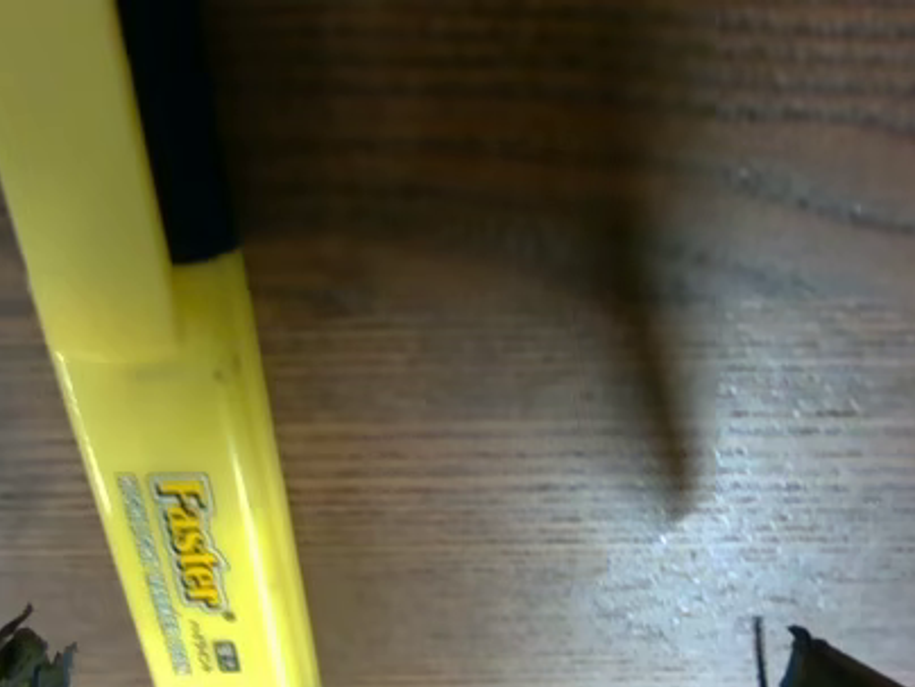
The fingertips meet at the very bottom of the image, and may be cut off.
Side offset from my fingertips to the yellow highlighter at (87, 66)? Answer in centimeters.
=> left: 3.1 centimetres
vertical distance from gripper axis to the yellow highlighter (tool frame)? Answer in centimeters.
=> up: 7.2 centimetres
